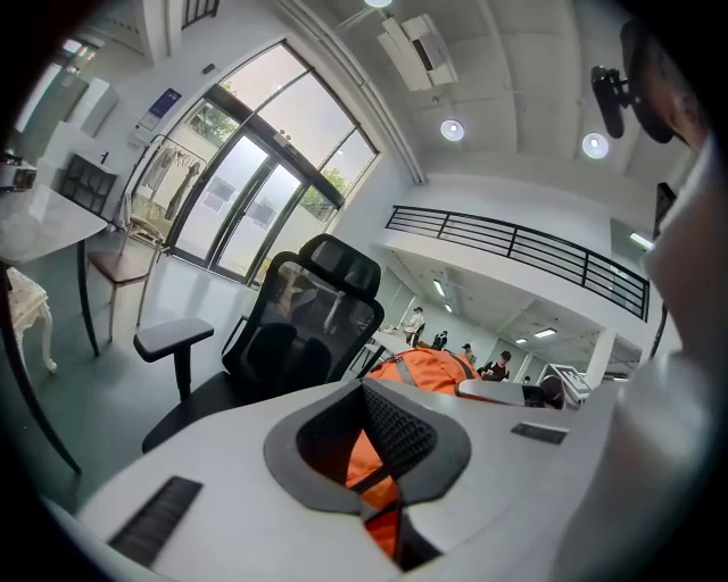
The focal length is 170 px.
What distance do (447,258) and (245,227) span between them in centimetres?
391.9

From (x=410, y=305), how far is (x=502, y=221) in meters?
5.026

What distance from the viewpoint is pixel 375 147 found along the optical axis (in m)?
3.774

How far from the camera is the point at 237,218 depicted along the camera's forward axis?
253.0cm

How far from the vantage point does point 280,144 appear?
2.400 meters

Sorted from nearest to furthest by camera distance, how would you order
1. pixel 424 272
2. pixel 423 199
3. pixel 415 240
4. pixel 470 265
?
1. pixel 470 265
2. pixel 415 240
3. pixel 423 199
4. pixel 424 272

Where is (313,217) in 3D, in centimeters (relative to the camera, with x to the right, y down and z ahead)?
(-110.9, -162.7, 359.0)

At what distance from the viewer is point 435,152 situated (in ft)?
13.876

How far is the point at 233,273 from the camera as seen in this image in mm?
2825

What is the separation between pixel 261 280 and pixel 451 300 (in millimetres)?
5662

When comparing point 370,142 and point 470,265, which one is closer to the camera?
point 470,265

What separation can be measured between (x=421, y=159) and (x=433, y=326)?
5.901 metres

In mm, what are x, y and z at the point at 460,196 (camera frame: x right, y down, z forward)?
(2399, -2343, 3619)

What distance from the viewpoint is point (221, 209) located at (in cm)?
228.8

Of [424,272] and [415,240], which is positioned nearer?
[415,240]

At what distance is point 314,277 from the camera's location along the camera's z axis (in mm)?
704

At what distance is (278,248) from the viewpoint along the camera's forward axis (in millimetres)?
3300

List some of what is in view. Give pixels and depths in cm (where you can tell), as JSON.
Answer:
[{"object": "chair", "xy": [306, 331], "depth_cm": 65.6}, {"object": "bag", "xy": [418, 370]}]
